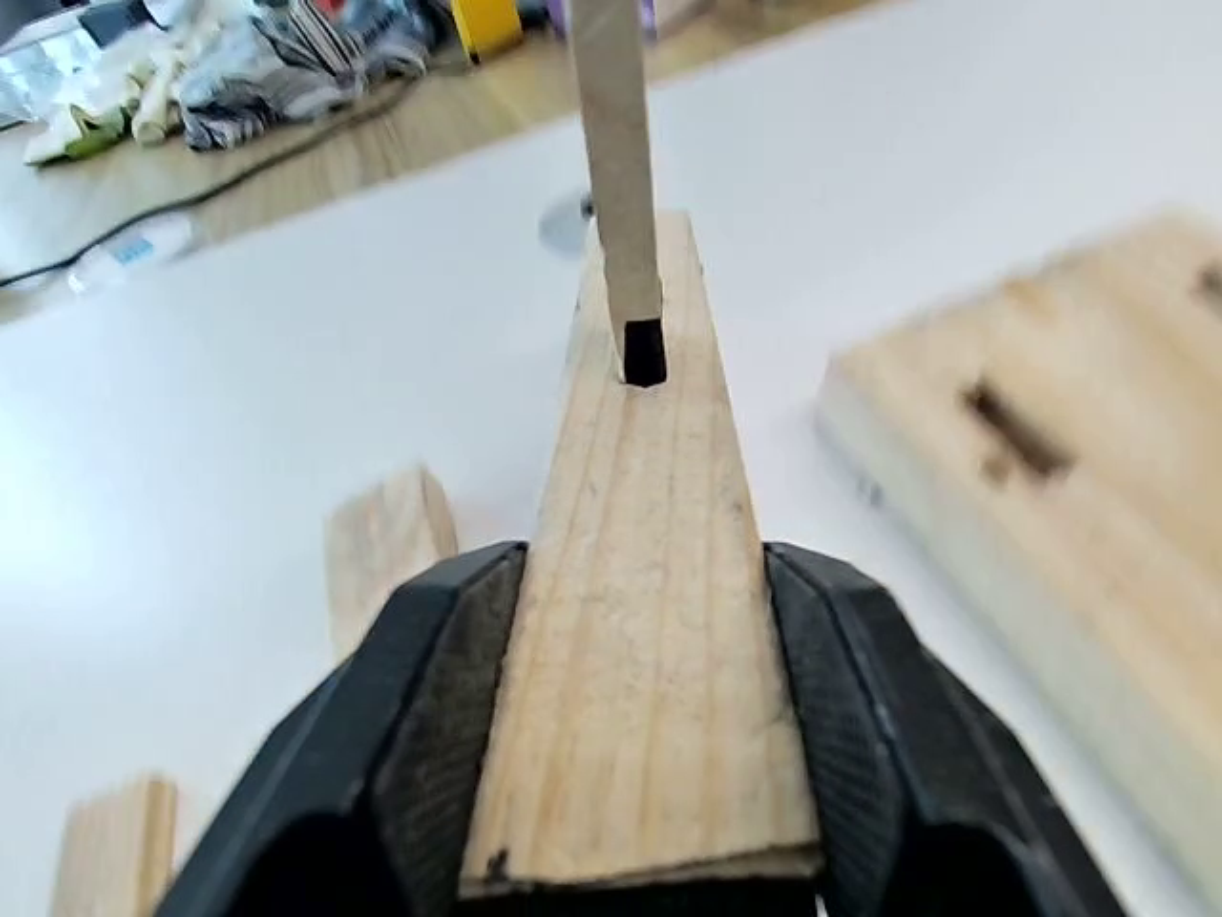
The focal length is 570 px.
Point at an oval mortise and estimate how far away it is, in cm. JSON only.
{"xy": [1033, 447], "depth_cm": 14.7}
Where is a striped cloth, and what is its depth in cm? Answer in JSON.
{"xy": [287, 65], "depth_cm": 51.5}
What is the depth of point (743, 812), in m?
0.066
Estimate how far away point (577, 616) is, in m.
0.087
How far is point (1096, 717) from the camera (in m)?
0.129
